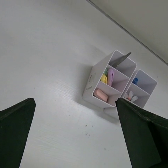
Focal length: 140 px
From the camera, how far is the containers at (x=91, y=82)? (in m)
0.458 m.

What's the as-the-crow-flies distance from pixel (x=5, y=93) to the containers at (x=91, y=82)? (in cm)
25.9 cm.

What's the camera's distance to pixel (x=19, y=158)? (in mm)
110 mm.

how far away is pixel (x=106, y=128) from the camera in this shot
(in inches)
19.4 in.

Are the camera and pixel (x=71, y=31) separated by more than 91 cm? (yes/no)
No.

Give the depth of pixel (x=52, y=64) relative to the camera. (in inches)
17.9 in.

